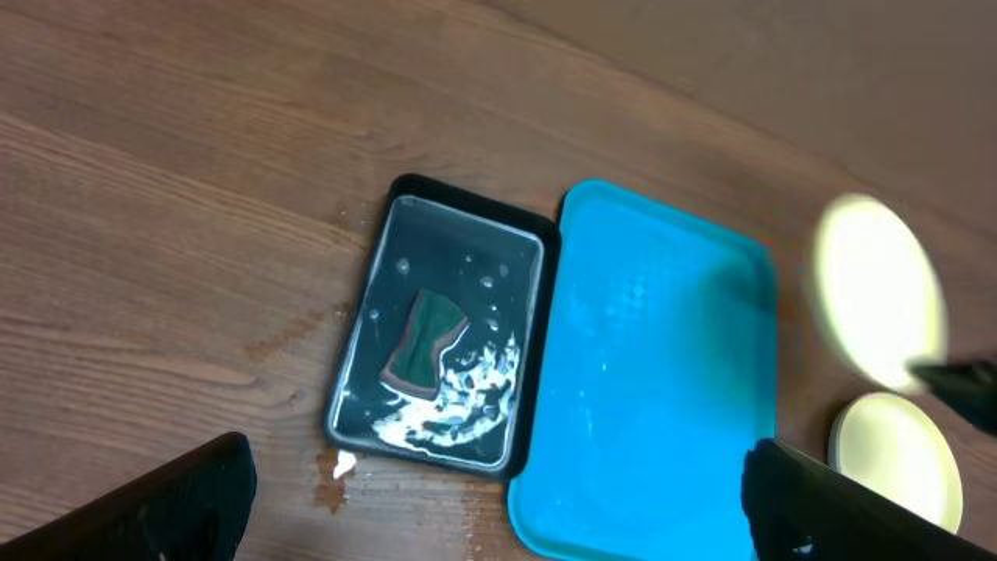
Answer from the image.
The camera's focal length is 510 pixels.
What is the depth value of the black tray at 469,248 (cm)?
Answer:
Maybe 53.9 centimetres.
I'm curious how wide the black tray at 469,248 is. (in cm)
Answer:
The black tray at 469,248: about 18.9 centimetres.
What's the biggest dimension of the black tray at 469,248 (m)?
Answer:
Maybe 0.268 metres.
